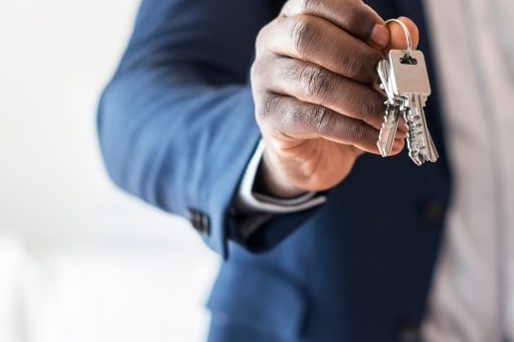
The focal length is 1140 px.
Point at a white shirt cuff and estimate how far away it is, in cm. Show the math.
Location: (267, 202)
Edges: (239, 186), (314, 207)
Apparent size = sqrt((314 - 239)^2 + (207 - 186)^2) = 78 px
Real size ≈ 4.6 cm
Depth = focal length * real size / apparent size = 1140 * 4.6 / 78 = 67.2 cm
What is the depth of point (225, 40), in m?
0.612
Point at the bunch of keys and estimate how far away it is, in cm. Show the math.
Location: (406, 100)
Edges: (398, 20), (416, 164)
Apparent size = sqrt((416 - 398)^2 + (164 - 20)^2) = 145 px
Real size ≈ 6.2 cm
Depth = focal length * real size / apparent size = 1140 * 6.2 / 145 = 48.7 cm
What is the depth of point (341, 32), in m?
0.518
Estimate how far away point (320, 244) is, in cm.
82.7
